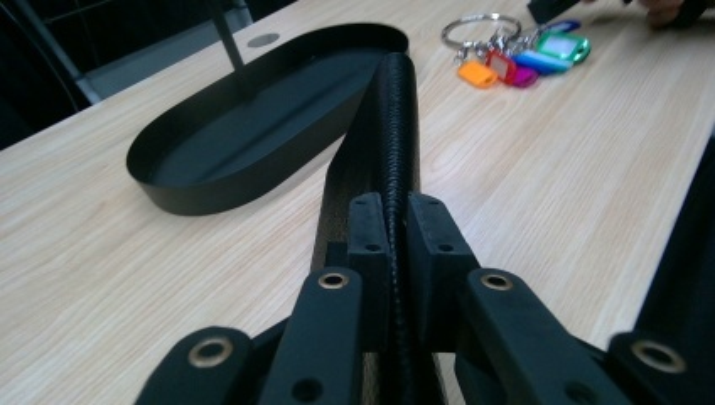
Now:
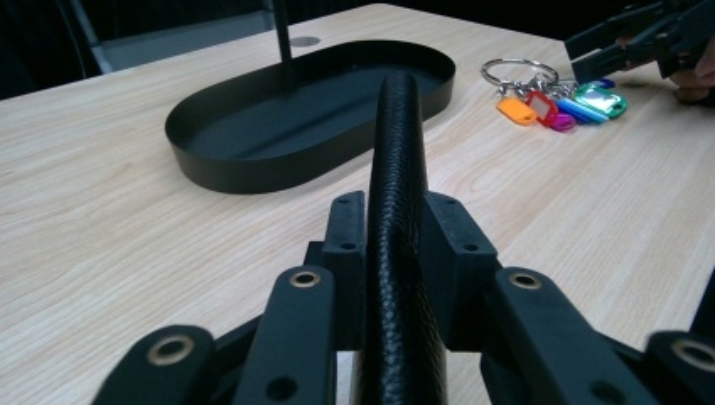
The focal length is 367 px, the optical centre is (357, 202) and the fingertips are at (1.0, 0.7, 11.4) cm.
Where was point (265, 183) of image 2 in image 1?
[229, 199]
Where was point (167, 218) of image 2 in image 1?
[142, 251]
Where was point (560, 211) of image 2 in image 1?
[522, 176]
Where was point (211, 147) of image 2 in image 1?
[179, 171]
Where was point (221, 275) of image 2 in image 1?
[194, 300]
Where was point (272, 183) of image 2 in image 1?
[236, 198]
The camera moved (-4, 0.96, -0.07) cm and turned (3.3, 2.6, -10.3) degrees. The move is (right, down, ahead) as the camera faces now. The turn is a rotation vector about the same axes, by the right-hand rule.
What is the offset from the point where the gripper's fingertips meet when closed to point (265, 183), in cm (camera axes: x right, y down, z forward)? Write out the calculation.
In image 1: (229, 199)
Lens distortion: small
Corrected for the turn = (229, 199) rotated by (-3.3, -2.6, 10.3) degrees = (211, 195)
Parallax in x = 211 - 265 = -54 px
Pixels from centre = 211 - 357 = -146 px
Depth = (focal length × move right - pixels from centre × move ahead) / parallax = (367 × (-4) - (-146) × (-0.07)) / (-54) = (-1468 - 10.22) / (-54) = -1478.22 / (-54) = 27.4 cm
Right of the camera = (x - centre x) × depth / focal length = (265 - 357) × 27.4 / 367 = -6.9 cm
Down from the camera = (y - centre y) × depth / focal length = (183 - 202) × 27.4 / 367 = -1.4 cm
Offset = (right, down, depth) - fingertips = (-6.9, -1.4, 27.4) - (1.0, 0.7, 11.4) = (-7.9, -2.1, 16.0) cm
Between the fingers? no
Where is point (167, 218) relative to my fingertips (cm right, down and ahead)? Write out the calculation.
In image 1: (142, 251)
Lens distortion: small
Corrected for the turn = (142, 251) rotated by (-3.3, -2.6, 10.3) degrees = (110, 232)
Parallax in x = 110 - 167 = -57 px
Pixels from centre = 110 - 357 = -247 px
Depth = (focal length × move right - pixels from centre × move ahead) / parallax = (367 × (-4) - (-247) × (-0.07)) / (-57) = (-1468 - 17.29) / (-57) = -1485.29 / (-57) = 26.1 cm
Right of the camera = (x - centre x) × depth / focal length = (167 - 357) × 26.1 / 367 = -13.5 cm
Down from the camera = (y - centre y) × depth / focal length = (218 - 202) × 26.1 / 367 = 1.1 cm
Offset = (right, down, depth) - fingertips = (-13.5, 1.1, 26.1) - (1.0, 0.7, 11.4) = (-14.5, 0.4, 14.7) cm
Between the fingers? no
